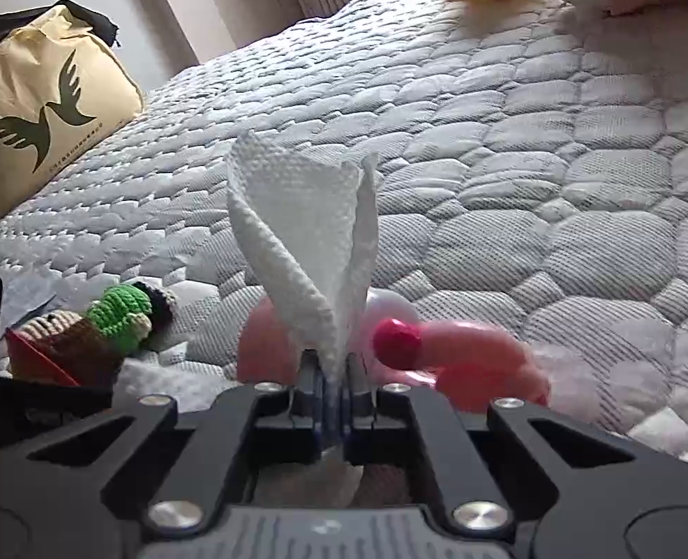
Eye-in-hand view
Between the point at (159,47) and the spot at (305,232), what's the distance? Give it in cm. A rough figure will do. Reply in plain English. distance from the point at (159,47) to the spot at (305,232) is roughly 185 cm
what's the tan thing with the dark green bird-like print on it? a bag
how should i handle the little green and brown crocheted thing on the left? pick it up gently by its body so you don't snag or stretch the yarn.
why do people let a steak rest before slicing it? resting helps the meat hold onto its juices instead of spilling them on the board.
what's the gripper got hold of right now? a white textured tissue or wipe
